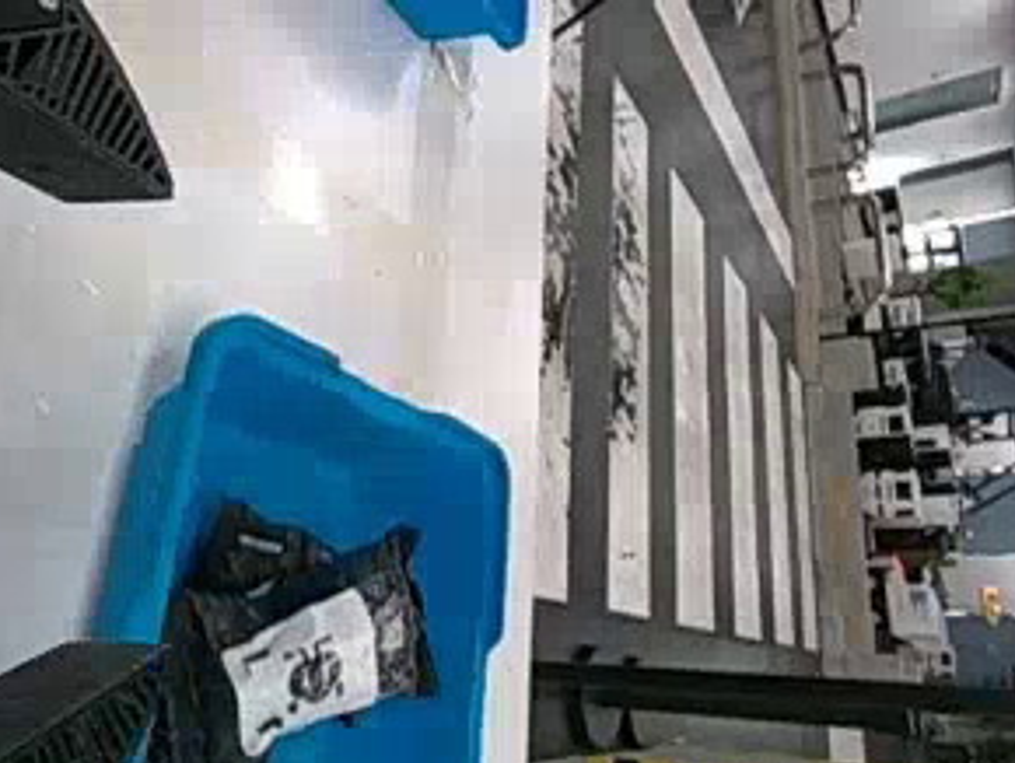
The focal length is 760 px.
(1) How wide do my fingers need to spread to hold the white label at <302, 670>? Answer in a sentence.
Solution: For the white label at <302, 670>, the width is 0.06 meters.
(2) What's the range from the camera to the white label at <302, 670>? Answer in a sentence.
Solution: Along the camera's viewing axis, the white label at <302, 670> is 0.32 meters out.
